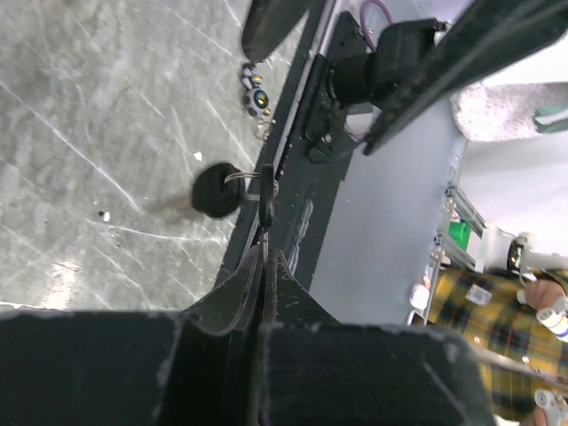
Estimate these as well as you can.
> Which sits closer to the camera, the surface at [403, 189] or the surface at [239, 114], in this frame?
The surface at [239, 114].
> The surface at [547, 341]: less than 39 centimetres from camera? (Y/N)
N.
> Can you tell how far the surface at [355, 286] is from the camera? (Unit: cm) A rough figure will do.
58 centimetres.
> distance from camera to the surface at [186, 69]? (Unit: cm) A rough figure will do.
34 centimetres.
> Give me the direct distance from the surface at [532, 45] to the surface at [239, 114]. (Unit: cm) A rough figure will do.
31 centimetres.
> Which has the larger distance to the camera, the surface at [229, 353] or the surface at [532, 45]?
The surface at [532, 45].
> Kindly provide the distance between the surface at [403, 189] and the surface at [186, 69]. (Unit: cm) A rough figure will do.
48 centimetres.
